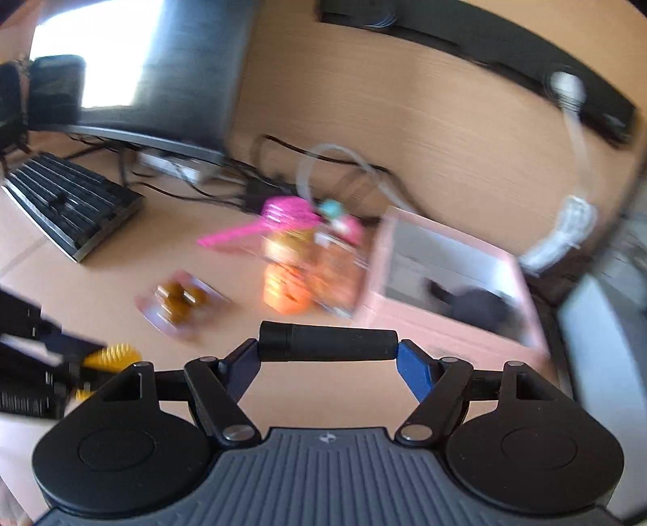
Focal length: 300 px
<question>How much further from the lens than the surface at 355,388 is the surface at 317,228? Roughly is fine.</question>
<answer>The gap is 0.12 m.</answer>
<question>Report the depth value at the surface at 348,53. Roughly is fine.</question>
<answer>That's 0.35 m.</answer>
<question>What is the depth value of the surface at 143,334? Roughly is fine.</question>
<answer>Looks like 0.25 m.</answer>
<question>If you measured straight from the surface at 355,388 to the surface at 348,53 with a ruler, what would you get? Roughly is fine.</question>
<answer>0.44 m</answer>
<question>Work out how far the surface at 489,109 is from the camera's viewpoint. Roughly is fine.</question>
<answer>I'd estimate 0.33 m.</answer>
